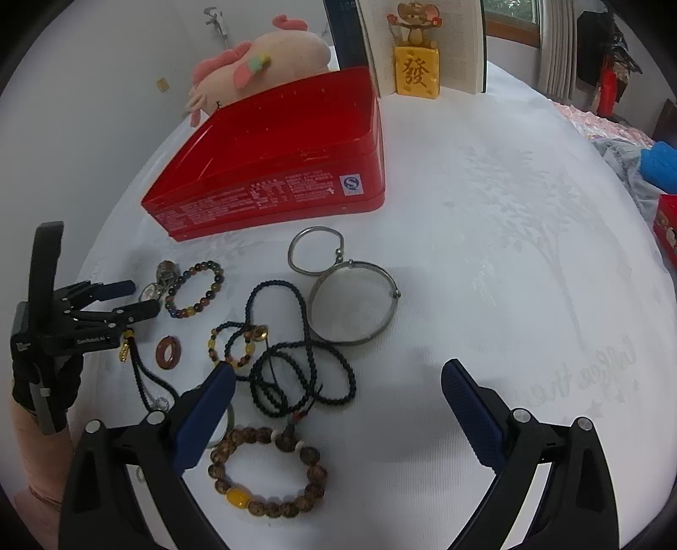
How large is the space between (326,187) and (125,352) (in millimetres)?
265

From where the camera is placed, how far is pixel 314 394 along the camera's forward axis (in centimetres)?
14.6

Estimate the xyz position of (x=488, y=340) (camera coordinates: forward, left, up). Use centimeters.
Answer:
(13.7, -9.1, -3.1)

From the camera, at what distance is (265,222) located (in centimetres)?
22.9

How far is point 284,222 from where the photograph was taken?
0.227m

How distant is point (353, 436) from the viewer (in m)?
0.131

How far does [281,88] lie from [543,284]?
0.396 m

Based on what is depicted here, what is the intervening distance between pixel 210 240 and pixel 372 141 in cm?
18.6

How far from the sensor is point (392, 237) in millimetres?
190

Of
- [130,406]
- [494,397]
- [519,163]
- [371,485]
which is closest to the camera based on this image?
[494,397]

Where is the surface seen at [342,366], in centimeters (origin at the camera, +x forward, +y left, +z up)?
(15.3, -0.3, -4.7)

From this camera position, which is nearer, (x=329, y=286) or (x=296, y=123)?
(x=329, y=286)

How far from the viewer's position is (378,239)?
0.630ft

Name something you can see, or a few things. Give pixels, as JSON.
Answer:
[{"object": "brown bead bracelet", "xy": [271, 474]}, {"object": "pink plush toy", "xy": [262, 64]}, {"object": "yellow figurine", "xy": [417, 68]}, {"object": "open book", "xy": [461, 53]}, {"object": "brown ring", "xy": [168, 353]}, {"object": "blue cloth", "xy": [660, 165]}]

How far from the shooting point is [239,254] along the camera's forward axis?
0.222m

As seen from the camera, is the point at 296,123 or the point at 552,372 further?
the point at 296,123

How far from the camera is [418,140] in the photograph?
9.71 inches

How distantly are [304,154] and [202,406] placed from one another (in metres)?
0.162
